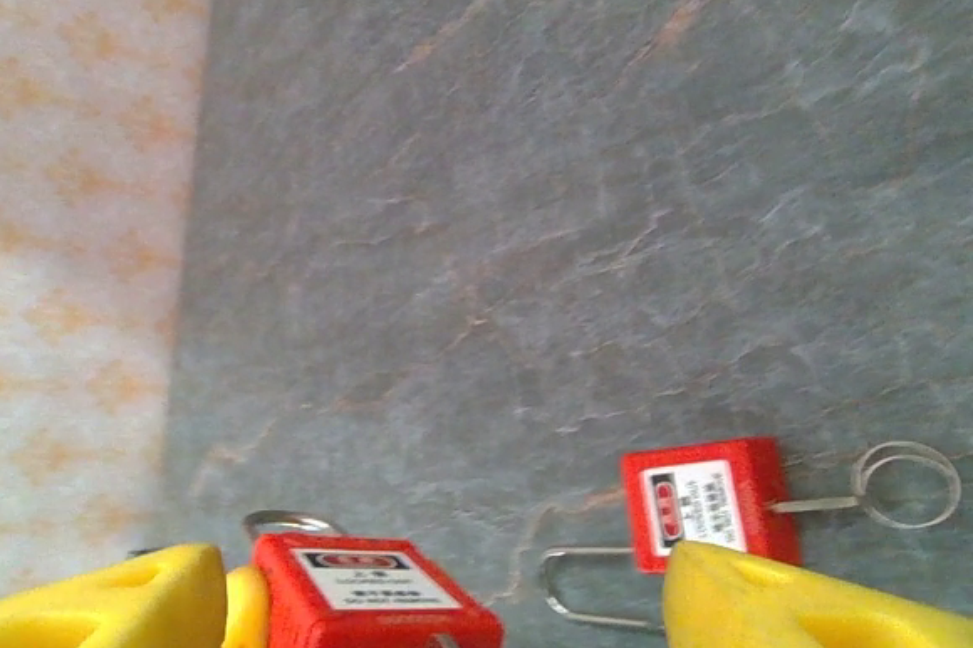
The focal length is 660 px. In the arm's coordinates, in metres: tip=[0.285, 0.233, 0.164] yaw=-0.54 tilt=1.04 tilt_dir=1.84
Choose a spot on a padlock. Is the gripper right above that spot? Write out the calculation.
Padlock: at (359, 608)
Where the gripper would land: (849, 510)
Offset right in the picture ≈ -0.027 m
Offset up in the picture ≈ -0.010 m
Picture right, in the arm's axes = (cos(yaw), sin(yaw)) = (cos(-0.54), sin(-0.54)) = (0.858, -0.514)
Picture up, in the arm's axes = (-sin(yaw), cos(yaw)) = (0.514, 0.858)
Move = offset right * picture right + offset up * picture up = -0.027 * (0.858, -0.514) + (-0.010) * (0.514, 0.858) = (-0.028, 0.005) m
Target = tip + move = (0.285, 0.233) + (-0.028, 0.005) = (0.257, 0.238) m
Distance to move = sqrt((-0.028)^2 + 0.005^2) = 0.028 m
Lined up (within 0.02 m)? 0.028 >= 0.02, so no
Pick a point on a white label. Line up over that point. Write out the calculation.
White label: at (692, 504)
Where the gripper would land: (849, 510)
Offset right in the picture ≈ -0.038 m
Offset up in the picture ≈ 0.001 m
Picture right, in the arm's axes = (cos(yaw), sin(yaw)) = (cos(-0.54), sin(-0.54)) = (0.858, -0.514)
Picture up, in the arm's axes = (-sin(yaw), cos(yaw)) = (0.514, 0.858)
Move = offset right * picture right + offset up * picture up = -0.038 * (0.858, -0.514) + 0.001 * (0.514, 0.858) = (-0.032, 0.020) m
Target = tip + move = (0.285, 0.233) + (-0.032, 0.020) = (0.253, 0.253) m
Distance to move = sqrt((-0.032)^2 + 0.020^2) = 0.038 m
Lined up to begin with (within 0.02 m)? 0.038 >= 0.02, so no
